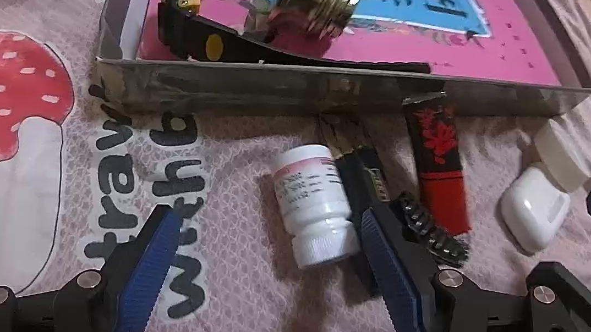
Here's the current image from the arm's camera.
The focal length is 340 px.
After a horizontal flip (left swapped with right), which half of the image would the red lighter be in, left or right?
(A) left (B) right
A
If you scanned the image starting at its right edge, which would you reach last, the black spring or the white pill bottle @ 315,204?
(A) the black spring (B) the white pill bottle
B
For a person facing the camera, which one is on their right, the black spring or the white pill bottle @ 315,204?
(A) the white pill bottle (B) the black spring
A
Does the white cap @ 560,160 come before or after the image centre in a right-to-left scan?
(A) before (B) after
A
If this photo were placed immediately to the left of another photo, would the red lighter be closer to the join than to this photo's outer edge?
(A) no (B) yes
B
